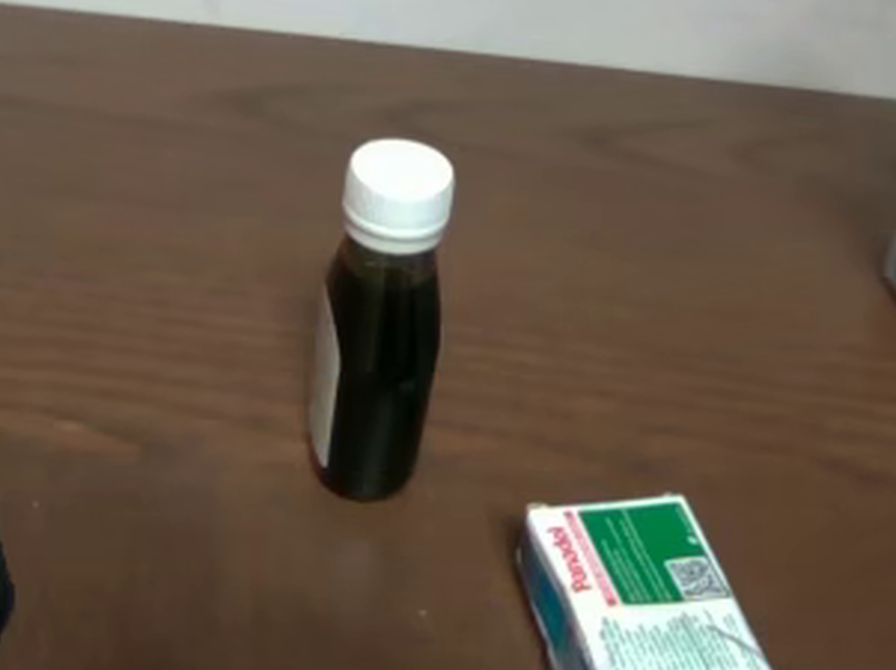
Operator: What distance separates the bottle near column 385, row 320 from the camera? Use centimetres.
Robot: It's 27.6 cm away.
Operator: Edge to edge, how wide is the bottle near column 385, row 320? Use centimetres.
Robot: Approximately 3.6 cm.
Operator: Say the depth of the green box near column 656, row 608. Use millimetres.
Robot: 255 mm, roughly.
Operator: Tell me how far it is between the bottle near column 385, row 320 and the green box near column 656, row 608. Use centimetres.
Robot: That's roughly 10.6 cm.
